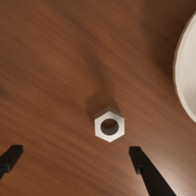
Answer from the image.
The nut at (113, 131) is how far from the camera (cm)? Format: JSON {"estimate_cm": 16.4}
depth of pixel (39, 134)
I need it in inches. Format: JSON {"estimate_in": 6.7}
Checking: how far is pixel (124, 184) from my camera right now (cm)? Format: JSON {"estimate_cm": 18.9}
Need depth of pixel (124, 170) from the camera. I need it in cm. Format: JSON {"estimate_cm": 18.4}
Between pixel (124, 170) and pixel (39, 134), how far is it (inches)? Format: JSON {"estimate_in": 3.7}
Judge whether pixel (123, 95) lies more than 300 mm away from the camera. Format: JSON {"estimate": false}
